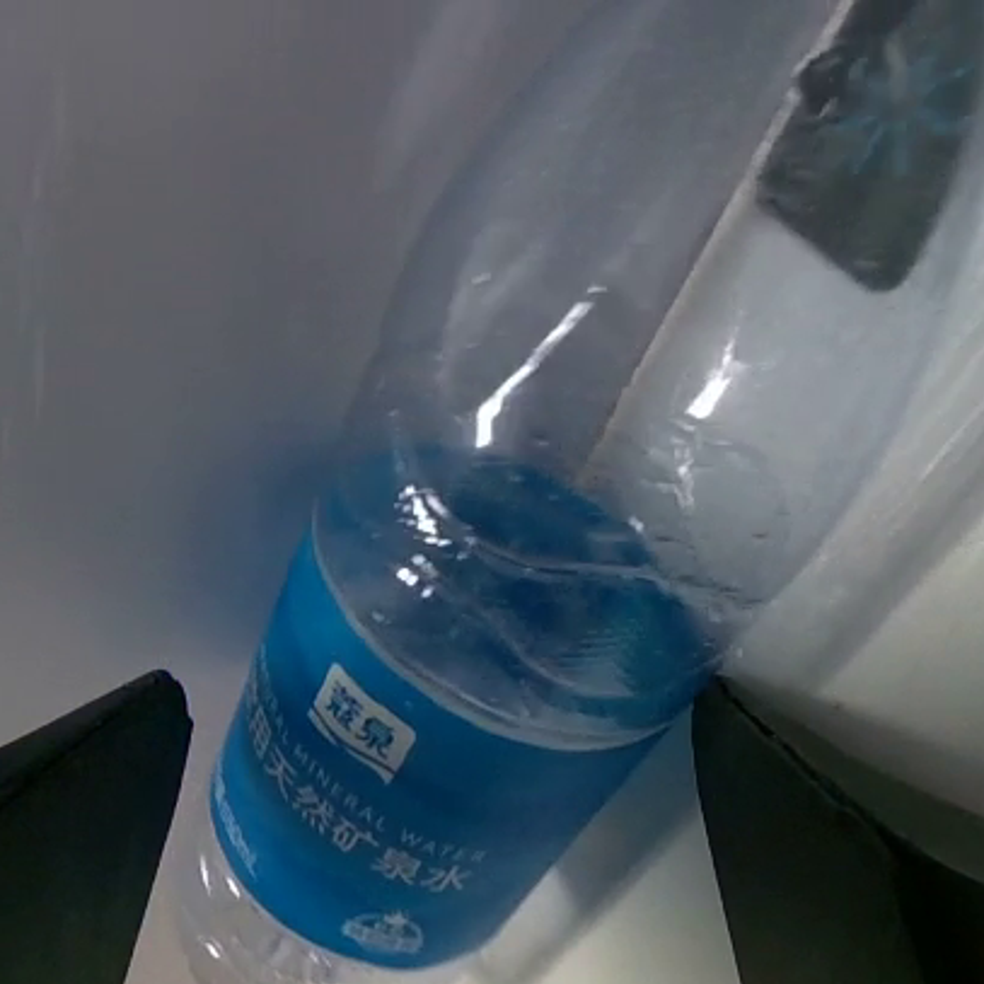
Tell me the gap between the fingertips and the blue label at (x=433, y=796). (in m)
0.020 m
